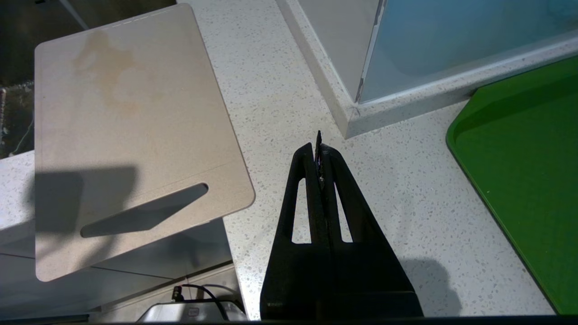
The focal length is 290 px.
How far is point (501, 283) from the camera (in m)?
0.29
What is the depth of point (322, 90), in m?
0.39
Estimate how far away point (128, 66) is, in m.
0.42
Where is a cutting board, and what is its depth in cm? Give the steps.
Position in the image: (131, 131)
Edge pixels: (35, 166), (223, 101)
Apparent span = sqrt((223 - 35)**2 + (166 - 101)**2) = 199 px
Actual span ~ 24.7 cm
Distance from the camera = focal length * actual span / apparent span = 290 * 24.7 / 199 = 36.0 cm
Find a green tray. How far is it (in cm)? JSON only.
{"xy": [519, 180], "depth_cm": 33.6}
